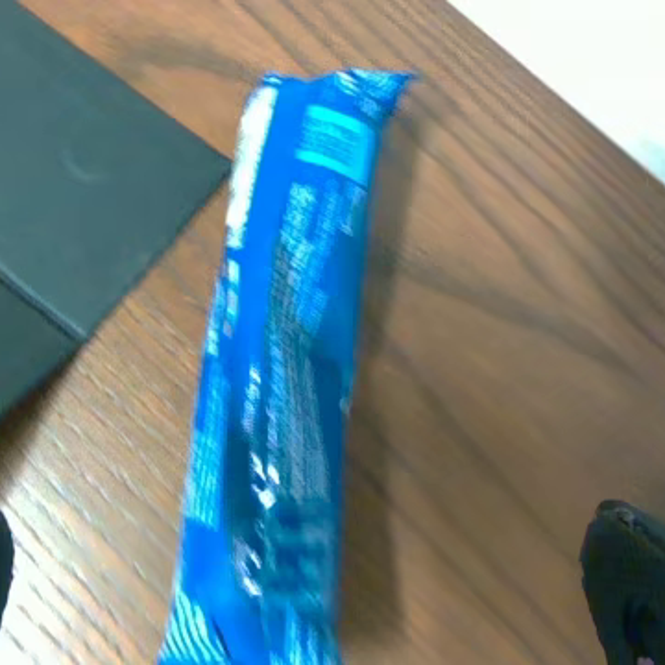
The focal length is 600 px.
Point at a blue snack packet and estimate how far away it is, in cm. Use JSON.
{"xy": [253, 608], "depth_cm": 15.0}
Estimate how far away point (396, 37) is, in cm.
22.6
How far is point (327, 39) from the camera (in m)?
0.223
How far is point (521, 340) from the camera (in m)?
0.207
